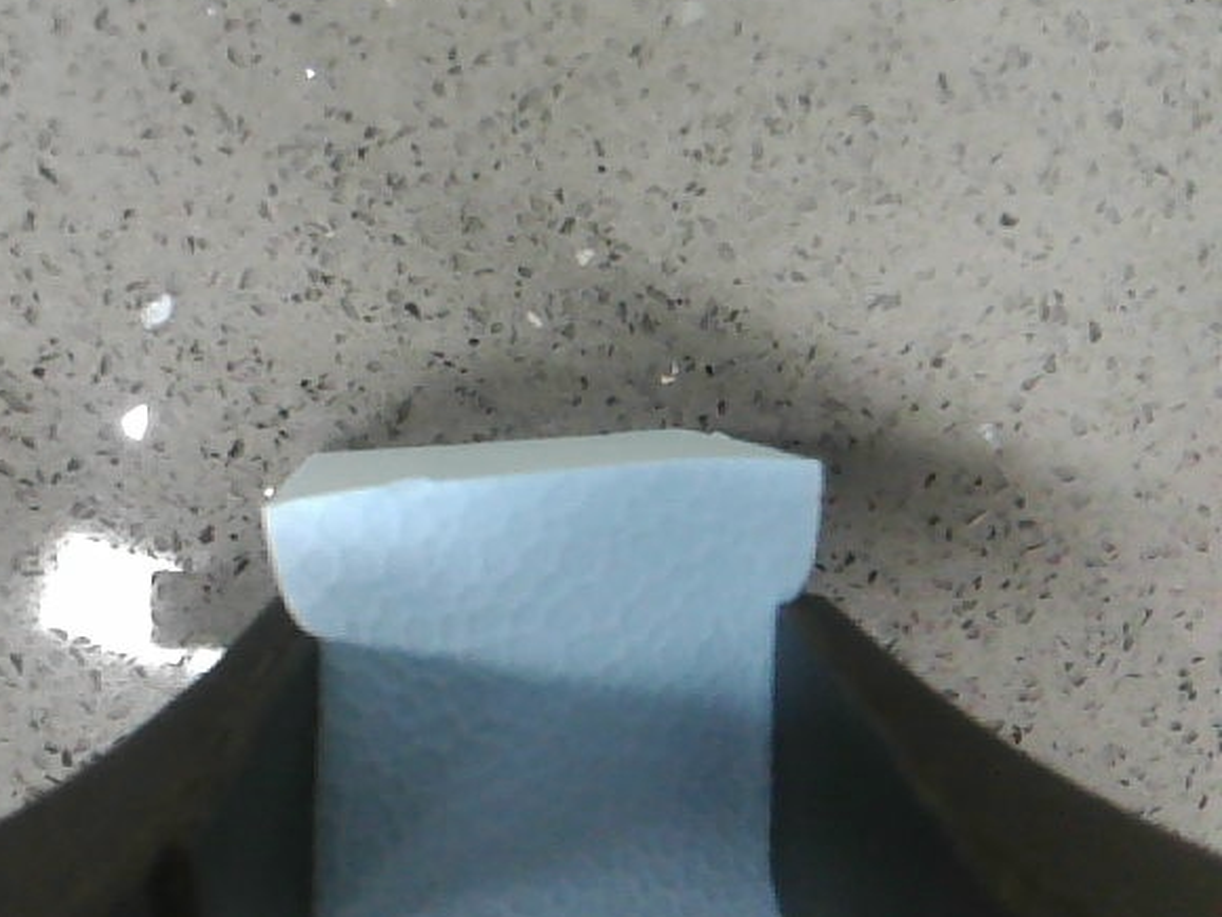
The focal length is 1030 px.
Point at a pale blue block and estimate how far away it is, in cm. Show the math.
Position in the image: (540, 616)
Edge pixels: (323, 706), (770, 706)
Apparent size = 770 - 323 = 447 px
Physical size ≈ 4.7 cm
Depth = focal length * physical size / apparent size = 1030 * 4.7 / 447 = 10.8 cm
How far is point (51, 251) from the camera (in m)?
0.16
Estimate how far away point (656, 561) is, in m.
0.11
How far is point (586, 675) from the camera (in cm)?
11.0
